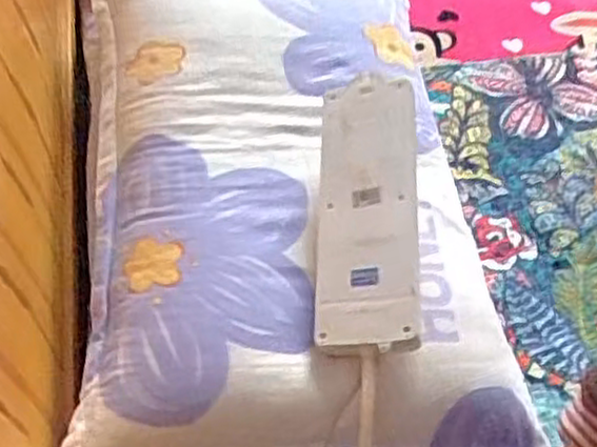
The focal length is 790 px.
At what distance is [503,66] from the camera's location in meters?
1.22

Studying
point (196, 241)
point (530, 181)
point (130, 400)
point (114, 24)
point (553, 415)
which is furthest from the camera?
point (530, 181)

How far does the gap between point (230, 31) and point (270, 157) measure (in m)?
0.19

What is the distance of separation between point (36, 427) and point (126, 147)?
1.024 ft

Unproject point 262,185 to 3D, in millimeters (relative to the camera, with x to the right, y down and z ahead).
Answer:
(-36, -38, 800)

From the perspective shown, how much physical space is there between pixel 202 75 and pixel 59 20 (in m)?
0.29

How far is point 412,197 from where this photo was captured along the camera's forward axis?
73.1 centimetres

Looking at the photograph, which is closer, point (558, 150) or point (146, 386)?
point (146, 386)

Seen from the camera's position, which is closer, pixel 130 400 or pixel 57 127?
pixel 130 400

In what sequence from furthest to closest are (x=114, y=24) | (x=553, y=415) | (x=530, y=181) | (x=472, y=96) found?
(x=472, y=96), (x=530, y=181), (x=114, y=24), (x=553, y=415)

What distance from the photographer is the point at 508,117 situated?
1150mm

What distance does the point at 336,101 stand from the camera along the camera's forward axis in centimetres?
80.1

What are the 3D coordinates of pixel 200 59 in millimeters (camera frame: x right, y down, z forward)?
(-110, -184, 896)

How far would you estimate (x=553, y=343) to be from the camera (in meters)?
0.90

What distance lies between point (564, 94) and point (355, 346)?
69.7cm

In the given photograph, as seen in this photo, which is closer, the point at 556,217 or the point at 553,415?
the point at 553,415

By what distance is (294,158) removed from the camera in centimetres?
83.5

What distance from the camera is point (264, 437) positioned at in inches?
25.98

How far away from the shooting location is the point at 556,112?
1167 millimetres

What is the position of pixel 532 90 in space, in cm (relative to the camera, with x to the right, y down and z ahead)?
(35.2, -19.9, 118.8)

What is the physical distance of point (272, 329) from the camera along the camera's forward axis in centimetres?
69.8

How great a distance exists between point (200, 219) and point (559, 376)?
43.5 cm

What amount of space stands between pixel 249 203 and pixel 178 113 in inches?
5.62
